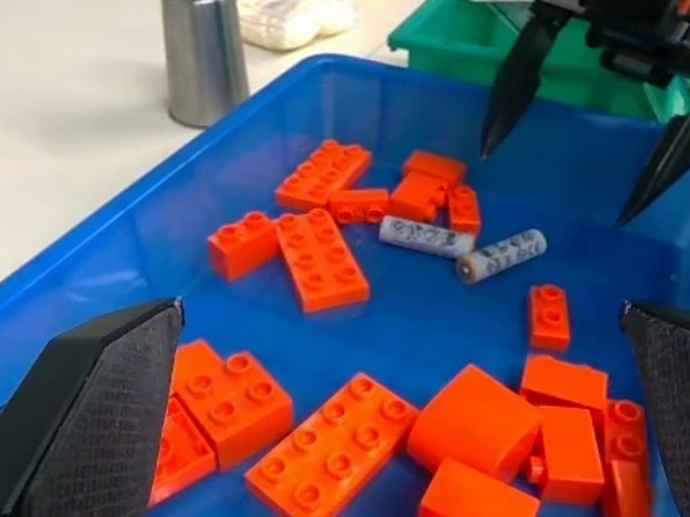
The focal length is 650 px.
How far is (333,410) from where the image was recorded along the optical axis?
0.231 m

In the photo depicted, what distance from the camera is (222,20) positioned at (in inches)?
15.62

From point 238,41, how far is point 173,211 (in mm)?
191

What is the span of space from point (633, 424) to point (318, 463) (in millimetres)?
113

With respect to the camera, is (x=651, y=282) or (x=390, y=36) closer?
(x=651, y=282)

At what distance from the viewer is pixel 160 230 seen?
0.871 ft

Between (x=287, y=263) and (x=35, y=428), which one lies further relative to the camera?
(x=287, y=263)

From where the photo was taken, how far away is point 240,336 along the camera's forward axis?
271mm

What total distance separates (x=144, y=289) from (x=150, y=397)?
186 mm

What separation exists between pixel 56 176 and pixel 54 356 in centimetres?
33.9

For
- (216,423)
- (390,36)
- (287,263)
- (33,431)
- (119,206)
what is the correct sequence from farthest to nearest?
1. (390,36)
2. (287,263)
3. (119,206)
4. (216,423)
5. (33,431)

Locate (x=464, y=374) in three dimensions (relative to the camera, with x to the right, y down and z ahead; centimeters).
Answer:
(4.1, 4.0, 22.0)

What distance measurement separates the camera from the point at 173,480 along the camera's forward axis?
0.682 ft

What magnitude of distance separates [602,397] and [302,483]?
113mm

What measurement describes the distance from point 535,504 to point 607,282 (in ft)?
0.497

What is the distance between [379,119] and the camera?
0.369 m

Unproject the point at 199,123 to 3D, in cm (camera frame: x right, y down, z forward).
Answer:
(-9.6, -8.9, 42.4)

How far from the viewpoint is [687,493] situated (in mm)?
82

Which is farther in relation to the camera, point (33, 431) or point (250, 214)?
point (250, 214)

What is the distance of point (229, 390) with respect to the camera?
22.7cm

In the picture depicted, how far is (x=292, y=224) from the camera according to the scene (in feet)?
1.021

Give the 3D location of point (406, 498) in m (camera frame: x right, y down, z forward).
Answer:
(0.021, 0.081, 0.215)

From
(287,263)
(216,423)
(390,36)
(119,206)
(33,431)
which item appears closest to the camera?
(33,431)
